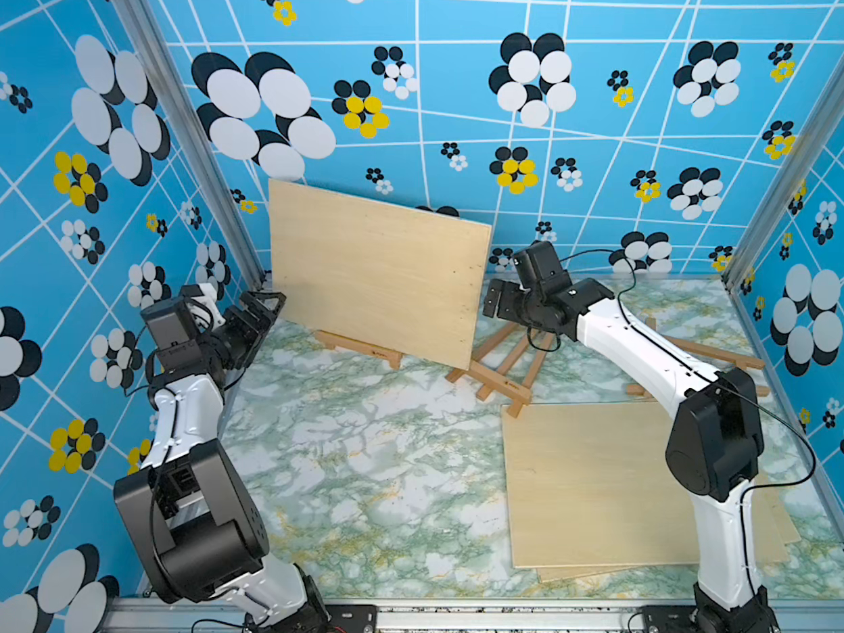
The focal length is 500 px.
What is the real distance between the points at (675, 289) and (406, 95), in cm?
75.7
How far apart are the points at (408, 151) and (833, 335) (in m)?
0.893
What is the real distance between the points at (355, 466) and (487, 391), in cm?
29.5
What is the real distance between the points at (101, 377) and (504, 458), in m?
0.668
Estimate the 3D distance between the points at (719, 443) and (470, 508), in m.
0.478
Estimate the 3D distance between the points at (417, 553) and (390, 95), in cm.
81.7
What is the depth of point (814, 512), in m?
0.867
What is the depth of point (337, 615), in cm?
76.5
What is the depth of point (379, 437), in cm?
96.3
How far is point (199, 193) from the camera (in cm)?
102.1
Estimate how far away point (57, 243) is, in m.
0.673
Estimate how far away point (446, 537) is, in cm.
84.6
